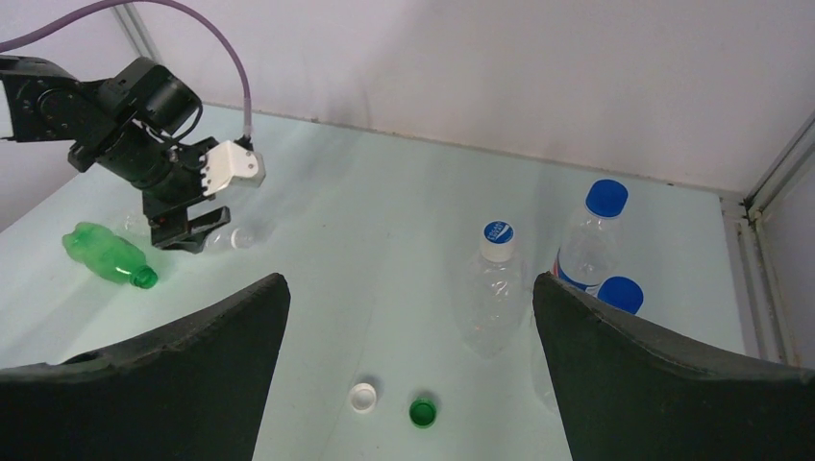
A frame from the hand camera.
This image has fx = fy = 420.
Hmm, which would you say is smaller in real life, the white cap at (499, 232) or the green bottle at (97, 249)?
white cap
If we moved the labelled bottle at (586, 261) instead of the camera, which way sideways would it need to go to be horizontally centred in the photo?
left
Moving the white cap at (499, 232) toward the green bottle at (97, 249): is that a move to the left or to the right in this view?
left
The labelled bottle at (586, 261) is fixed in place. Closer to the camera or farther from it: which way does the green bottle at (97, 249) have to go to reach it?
closer
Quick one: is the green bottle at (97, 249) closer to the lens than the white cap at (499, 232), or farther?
farther
